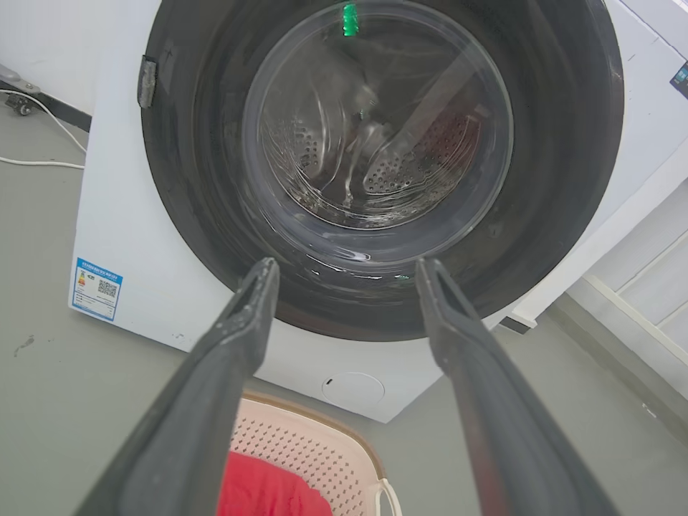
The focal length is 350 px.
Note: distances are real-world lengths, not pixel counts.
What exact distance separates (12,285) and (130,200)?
349mm

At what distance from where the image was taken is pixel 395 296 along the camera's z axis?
0.488 m

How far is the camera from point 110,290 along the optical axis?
22.38 inches

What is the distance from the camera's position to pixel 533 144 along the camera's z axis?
0.365 metres

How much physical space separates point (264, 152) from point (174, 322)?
0.342m

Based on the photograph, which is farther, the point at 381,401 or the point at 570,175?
the point at 381,401

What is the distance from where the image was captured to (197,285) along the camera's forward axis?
54.8cm

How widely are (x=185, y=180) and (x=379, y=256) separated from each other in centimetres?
26.6

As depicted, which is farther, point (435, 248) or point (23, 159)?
point (23, 159)

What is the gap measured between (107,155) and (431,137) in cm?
40.8

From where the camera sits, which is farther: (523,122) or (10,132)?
(10,132)

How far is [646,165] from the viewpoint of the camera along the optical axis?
1.320ft

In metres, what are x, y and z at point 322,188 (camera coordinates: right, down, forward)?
(-0.030, -0.098, 0.490)

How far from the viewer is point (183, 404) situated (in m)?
0.064

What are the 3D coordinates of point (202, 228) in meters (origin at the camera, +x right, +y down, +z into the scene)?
(-0.177, -0.038, 0.442)

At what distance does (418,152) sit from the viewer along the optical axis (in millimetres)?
451

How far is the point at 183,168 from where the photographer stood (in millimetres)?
405

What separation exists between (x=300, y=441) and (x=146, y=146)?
463 mm

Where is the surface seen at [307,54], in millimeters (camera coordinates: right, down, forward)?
(-41, -226, 380)

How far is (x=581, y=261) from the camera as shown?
3.624 feet

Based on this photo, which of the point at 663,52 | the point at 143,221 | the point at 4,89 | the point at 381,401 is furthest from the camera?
the point at 4,89

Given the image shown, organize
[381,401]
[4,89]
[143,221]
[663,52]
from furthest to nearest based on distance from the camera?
[4,89]
[381,401]
[143,221]
[663,52]

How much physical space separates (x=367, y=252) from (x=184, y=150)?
26.3 cm
